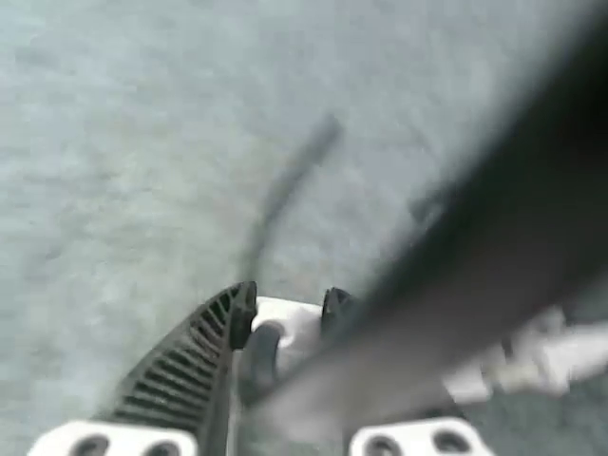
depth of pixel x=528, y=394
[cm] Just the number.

15.9

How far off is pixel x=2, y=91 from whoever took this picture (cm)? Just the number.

26.1

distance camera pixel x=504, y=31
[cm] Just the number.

21.2

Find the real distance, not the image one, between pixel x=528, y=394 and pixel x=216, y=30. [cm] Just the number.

23.7

